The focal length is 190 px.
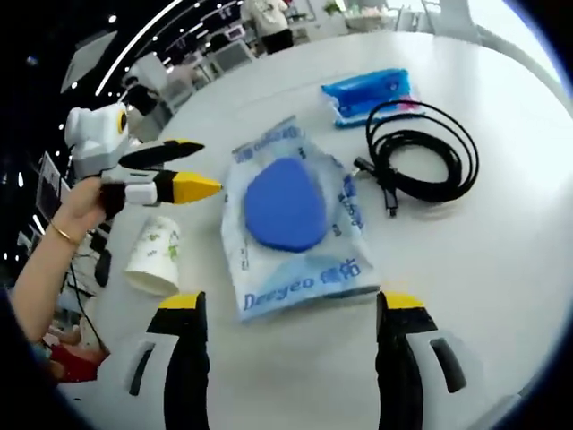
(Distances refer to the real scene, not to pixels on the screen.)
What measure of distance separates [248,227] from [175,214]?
160 mm

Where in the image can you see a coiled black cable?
(421,166)

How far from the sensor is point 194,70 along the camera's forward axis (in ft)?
6.854

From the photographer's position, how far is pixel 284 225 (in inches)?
6.29

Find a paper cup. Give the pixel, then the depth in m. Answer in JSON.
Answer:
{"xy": [154, 255], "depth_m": 0.153}

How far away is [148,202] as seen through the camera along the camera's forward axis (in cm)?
11.7

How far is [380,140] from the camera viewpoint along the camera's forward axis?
17.2 centimetres

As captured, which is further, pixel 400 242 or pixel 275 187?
pixel 275 187

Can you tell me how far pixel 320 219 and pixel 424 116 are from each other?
19.6cm

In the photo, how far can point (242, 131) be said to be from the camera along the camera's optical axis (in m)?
0.301

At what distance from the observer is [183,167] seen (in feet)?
1.073

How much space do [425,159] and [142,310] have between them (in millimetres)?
404

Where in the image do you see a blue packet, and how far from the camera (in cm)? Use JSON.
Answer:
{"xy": [367, 90], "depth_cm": 19.9}

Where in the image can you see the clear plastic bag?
[291,224]

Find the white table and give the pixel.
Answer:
[501,269]

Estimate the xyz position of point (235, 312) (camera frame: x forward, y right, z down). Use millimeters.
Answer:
(146, -48, 88)

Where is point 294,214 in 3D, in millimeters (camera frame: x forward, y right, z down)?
(162, 3, 2)

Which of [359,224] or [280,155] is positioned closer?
[359,224]

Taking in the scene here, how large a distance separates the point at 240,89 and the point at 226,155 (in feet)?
1.122

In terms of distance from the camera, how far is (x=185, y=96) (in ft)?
7.069

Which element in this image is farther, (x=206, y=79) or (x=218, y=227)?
(x=206, y=79)

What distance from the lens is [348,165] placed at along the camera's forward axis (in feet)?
0.598
